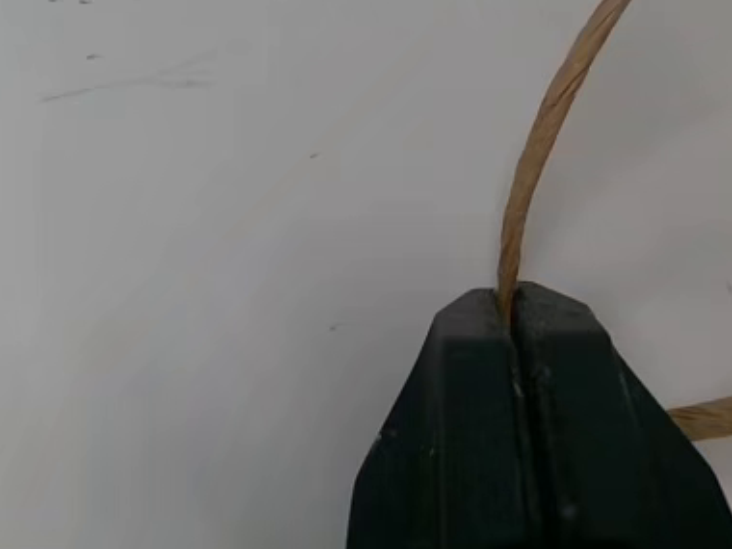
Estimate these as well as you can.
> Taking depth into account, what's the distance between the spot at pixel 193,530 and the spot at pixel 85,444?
My estimate is 1.8 cm.
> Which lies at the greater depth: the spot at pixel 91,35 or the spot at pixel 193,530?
The spot at pixel 91,35 is the more distant one.
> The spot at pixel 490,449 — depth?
Somewhere near 6.5 cm.
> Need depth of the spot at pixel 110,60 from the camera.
Around 11.7 cm.
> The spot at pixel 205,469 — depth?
The depth is 9.7 cm.
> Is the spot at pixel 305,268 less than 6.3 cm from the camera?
No.
